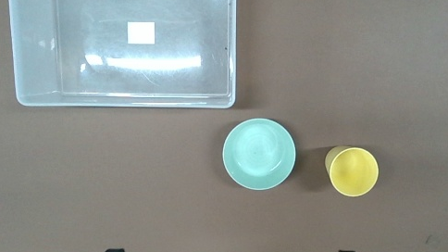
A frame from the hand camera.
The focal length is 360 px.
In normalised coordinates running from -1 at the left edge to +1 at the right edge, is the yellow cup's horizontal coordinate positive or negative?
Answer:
Positive.
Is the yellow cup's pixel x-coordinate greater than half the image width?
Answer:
Yes.
